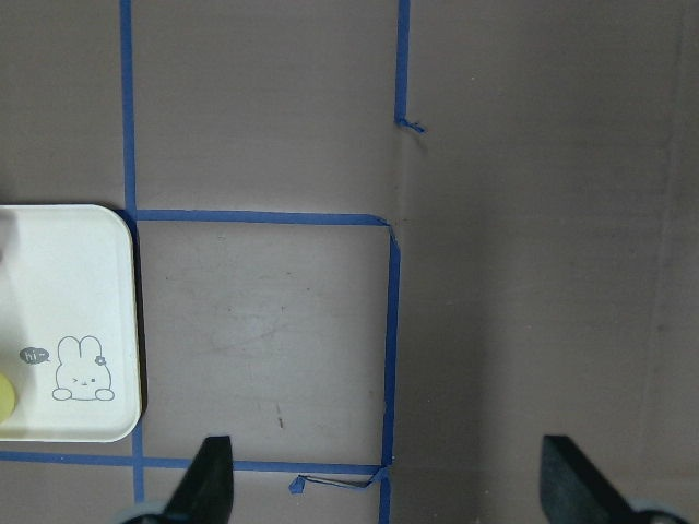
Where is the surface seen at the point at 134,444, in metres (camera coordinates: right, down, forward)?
(-0.210, 0.175, 0.488)

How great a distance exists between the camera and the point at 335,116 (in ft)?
1.454

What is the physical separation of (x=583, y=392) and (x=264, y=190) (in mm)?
348

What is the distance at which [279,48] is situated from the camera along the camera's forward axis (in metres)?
0.437

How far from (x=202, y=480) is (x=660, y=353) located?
472mm

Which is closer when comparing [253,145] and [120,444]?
[253,145]

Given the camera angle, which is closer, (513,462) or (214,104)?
(214,104)

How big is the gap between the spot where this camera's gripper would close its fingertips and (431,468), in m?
0.359

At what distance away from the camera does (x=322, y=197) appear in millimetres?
453

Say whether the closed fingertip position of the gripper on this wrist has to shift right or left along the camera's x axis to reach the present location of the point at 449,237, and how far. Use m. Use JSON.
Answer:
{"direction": "right", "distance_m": 0.075}

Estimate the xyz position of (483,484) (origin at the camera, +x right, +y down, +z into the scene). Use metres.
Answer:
(0.126, 0.211, 0.486)

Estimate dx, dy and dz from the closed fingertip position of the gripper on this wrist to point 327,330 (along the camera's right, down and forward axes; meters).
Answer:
(-0.036, 0.004, 0.309)

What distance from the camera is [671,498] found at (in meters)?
0.484

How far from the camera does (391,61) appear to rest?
43.6 centimetres

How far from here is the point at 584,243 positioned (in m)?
0.453

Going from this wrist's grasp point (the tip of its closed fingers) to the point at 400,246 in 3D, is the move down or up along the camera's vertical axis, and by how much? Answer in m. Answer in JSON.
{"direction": "up", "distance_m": 0.074}

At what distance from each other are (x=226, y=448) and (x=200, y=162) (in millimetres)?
358

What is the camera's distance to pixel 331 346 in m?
0.471

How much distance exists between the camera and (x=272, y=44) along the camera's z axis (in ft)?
1.432

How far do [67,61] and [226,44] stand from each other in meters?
0.142

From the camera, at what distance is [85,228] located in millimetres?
459

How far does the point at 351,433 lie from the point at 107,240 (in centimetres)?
28.8

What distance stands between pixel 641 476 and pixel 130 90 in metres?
0.592

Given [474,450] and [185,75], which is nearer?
[185,75]

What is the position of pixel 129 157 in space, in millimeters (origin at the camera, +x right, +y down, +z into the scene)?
(-199, -95, 452)
